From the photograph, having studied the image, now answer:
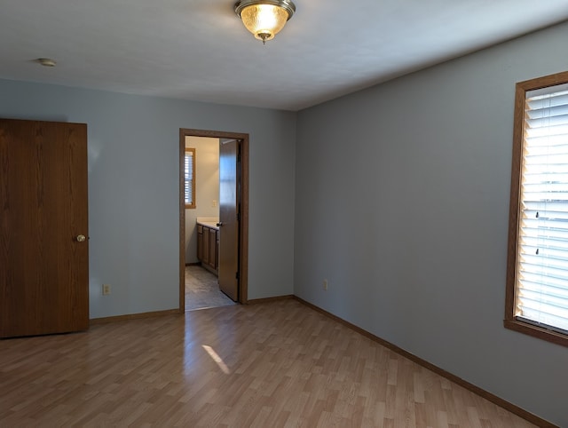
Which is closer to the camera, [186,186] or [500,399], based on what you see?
[500,399]

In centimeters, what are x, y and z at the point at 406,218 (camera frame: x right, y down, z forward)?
(105, 4, 353)

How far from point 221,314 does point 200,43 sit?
302 centimetres

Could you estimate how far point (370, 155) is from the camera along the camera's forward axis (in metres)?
3.94

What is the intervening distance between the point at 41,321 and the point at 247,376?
7.14 feet

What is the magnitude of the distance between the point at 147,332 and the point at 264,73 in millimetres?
2721

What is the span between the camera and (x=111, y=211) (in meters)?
4.29

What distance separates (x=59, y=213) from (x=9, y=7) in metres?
2.13

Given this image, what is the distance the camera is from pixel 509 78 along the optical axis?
8.69 ft

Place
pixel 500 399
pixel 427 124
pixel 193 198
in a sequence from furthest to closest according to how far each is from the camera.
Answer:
1. pixel 193 198
2. pixel 427 124
3. pixel 500 399

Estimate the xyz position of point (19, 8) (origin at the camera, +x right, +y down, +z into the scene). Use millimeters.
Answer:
(-1440, -1120, 2225)

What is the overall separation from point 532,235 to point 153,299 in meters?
3.70

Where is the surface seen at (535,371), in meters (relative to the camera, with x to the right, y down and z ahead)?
(1.56, 0.98, 2.54)

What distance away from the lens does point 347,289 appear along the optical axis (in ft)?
14.1

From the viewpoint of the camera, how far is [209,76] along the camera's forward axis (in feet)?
11.7

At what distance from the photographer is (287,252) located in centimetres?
531

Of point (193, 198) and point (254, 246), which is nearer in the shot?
point (254, 246)

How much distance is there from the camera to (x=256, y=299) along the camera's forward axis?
514cm

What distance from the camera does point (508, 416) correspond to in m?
2.62

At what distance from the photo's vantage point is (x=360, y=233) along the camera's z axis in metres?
4.07

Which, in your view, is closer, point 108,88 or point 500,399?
point 500,399

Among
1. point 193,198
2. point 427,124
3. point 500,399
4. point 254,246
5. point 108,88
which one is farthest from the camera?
point 193,198

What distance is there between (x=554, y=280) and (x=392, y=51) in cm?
181
